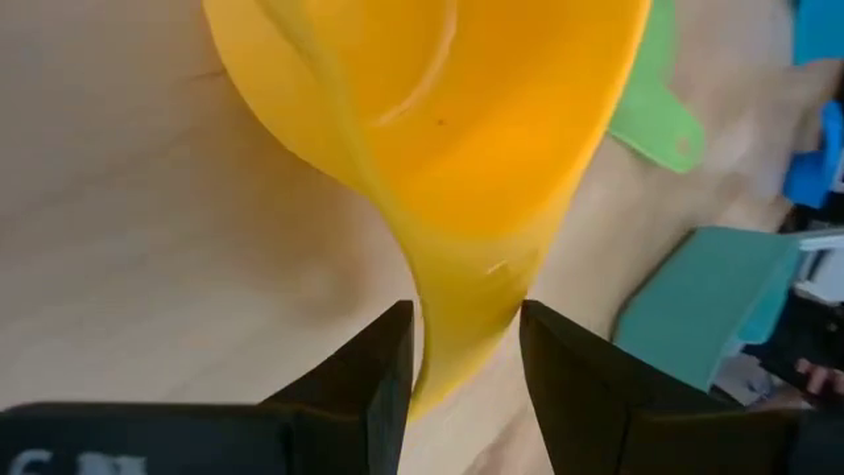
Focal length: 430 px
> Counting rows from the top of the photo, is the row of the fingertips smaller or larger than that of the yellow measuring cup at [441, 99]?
larger
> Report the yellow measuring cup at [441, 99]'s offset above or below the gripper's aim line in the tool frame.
up: 2.1 inches
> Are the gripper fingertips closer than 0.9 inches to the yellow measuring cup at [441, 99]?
no
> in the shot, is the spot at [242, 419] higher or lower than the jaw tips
lower
